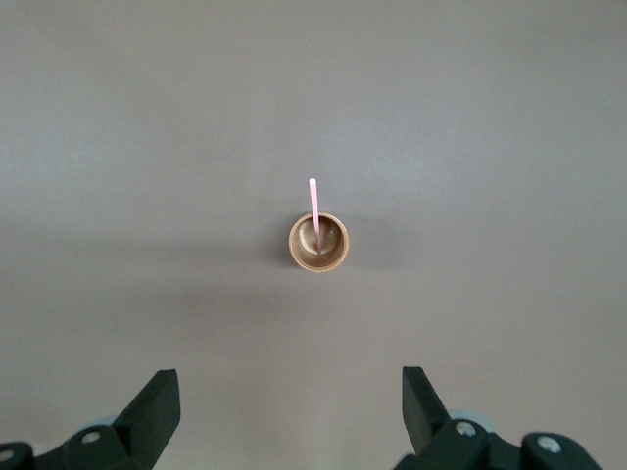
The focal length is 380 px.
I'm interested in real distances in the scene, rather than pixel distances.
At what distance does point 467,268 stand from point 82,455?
0.627m

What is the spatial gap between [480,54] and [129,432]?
672 millimetres

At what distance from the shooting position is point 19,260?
0.647 meters

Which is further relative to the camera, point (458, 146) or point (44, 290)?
point (44, 290)

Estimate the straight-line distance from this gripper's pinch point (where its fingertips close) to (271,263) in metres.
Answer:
0.483

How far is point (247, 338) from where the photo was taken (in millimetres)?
660

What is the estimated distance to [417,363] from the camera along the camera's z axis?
2.168 feet

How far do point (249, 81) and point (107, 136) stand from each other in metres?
0.251

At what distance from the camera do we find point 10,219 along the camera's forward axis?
638mm

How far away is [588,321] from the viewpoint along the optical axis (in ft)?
2.123

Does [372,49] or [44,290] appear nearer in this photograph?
[372,49]

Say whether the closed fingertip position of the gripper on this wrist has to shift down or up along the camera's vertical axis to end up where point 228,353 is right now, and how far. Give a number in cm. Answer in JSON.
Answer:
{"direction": "down", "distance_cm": 14.6}

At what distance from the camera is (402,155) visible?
61.6cm

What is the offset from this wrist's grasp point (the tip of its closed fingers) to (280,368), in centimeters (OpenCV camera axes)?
(-5.1, 17.3, 50.2)

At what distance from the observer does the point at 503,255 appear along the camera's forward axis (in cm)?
63.5

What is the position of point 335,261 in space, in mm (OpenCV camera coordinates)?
(26, 34, 512)

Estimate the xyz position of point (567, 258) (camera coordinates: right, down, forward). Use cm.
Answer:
(42.4, 3.6, 63.4)

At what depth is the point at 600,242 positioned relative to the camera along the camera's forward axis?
62.9 centimetres

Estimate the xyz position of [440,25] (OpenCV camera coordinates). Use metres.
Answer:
(0.195, -0.331, 0.590)

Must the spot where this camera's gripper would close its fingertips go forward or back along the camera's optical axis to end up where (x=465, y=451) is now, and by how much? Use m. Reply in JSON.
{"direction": "back", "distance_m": 0.069}

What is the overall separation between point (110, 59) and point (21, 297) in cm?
43.5

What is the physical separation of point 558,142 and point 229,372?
2.219 ft

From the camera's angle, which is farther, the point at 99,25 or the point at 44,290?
the point at 44,290

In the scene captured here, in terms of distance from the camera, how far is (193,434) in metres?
0.684

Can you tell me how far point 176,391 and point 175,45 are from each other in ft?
1.966
